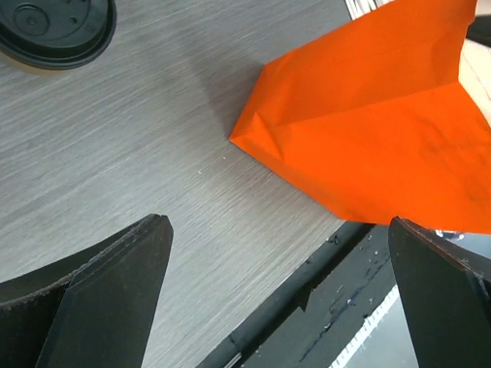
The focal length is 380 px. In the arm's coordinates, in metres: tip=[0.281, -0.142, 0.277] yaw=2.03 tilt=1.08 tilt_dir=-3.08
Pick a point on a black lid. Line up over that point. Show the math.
Black lid: at (46, 7)
Where the gripper would land: (119, 209)
Gap right in the picture ≈ -0.073 m
Gap up in the picture ≈ 0.133 m
Picture right, in the arm's axes = (cos(yaw), sin(yaw)) = (cos(2.03), sin(2.03)) = (-0.443, 0.896)
Picture up, in the arm's axes = (-sin(yaw), cos(yaw)) = (-0.896, -0.443)
Move = gap right × picture right + gap up × picture up = -0.073 × (-0.443, 0.896) + 0.133 × (-0.896, -0.443) = (-0.087, -0.124) m
New position = tip + move = (0.281, -0.142) + (-0.087, -0.124) = (0.194, -0.266) m
Length of the move = √((-0.087)² + (-0.124)²) = 0.151 m
Already lined up (within 0.02 m)? 0.151 ≥ 0.02, so no
